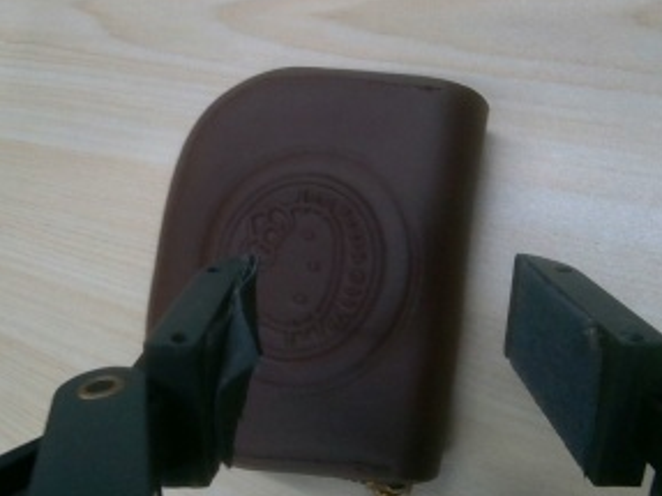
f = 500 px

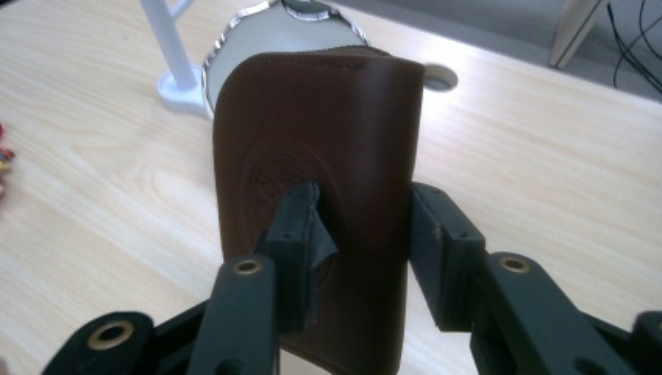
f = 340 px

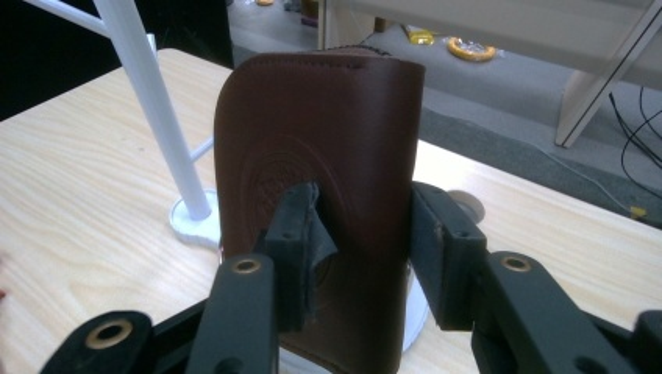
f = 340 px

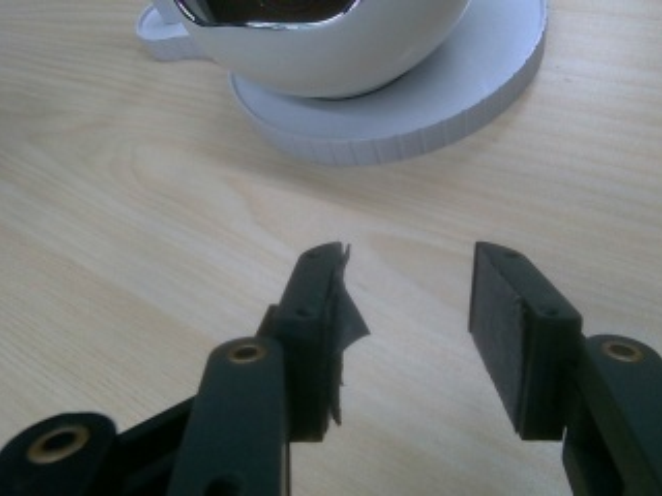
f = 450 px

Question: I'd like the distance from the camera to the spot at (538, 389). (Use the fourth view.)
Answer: approximately 7.3 cm

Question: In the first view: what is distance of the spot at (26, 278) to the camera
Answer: approximately 21.5 cm

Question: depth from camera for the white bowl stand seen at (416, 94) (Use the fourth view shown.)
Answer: approximately 20.0 cm

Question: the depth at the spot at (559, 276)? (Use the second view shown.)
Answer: approximately 25.6 cm

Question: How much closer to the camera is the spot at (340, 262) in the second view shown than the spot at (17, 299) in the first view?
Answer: 11.9 cm

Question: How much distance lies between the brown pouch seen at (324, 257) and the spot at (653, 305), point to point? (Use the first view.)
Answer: approximately 8.3 cm

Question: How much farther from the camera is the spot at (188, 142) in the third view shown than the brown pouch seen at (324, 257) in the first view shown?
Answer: 28.3 cm

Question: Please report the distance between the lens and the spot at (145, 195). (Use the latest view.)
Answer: approximately 23.8 cm

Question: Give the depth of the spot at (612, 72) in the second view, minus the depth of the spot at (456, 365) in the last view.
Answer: 135.1 cm

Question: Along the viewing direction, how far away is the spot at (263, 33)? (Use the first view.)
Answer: approximately 18.5 cm

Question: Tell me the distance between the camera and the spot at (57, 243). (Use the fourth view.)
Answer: approximately 23.9 cm

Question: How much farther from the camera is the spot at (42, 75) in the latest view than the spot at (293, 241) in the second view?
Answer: 26.4 cm

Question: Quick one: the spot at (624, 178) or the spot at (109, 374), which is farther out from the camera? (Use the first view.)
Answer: the spot at (624, 178)

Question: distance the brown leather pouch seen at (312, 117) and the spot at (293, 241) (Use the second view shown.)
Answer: approximately 3.6 cm

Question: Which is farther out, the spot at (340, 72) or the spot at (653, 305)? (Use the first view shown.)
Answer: the spot at (340, 72)

